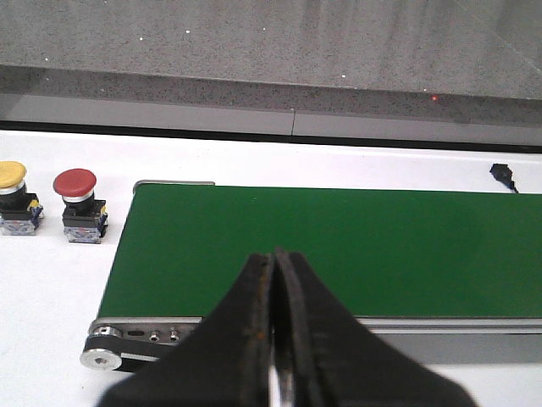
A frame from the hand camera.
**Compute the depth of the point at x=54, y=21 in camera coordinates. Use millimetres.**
Its depth is about 641 mm.

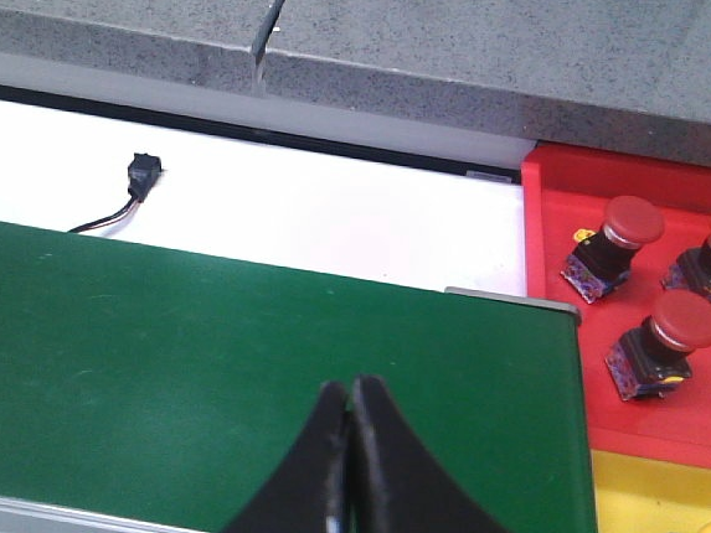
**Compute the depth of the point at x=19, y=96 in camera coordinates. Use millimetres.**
Its depth is about 526 mm.

